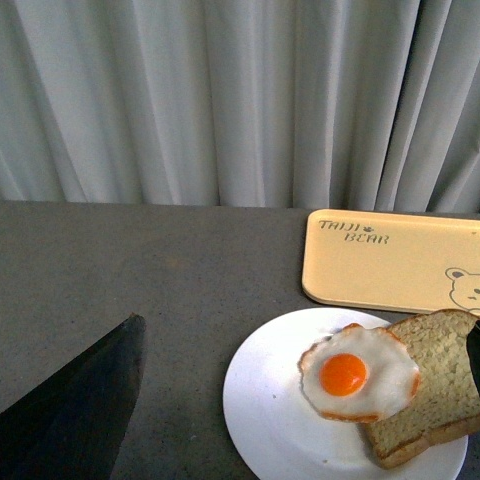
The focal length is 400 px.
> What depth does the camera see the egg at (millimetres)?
~333 mm.
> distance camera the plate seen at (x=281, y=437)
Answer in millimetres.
~327 mm.
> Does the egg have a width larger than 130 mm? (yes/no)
No.
